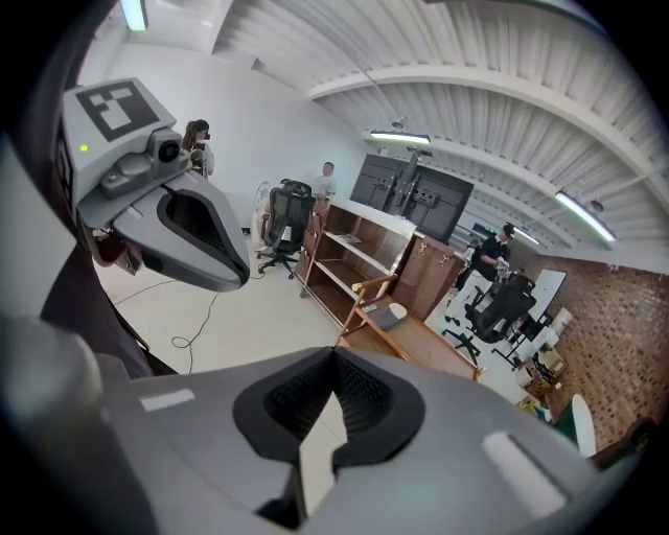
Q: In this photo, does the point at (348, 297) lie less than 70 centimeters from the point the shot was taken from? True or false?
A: False
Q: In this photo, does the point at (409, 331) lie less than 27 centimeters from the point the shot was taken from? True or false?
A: False
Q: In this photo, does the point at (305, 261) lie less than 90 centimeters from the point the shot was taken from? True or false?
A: False
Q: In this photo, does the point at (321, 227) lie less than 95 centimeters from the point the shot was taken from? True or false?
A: False
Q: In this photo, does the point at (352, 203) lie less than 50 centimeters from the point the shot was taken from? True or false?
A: False
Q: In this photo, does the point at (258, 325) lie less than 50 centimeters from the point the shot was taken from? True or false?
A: False
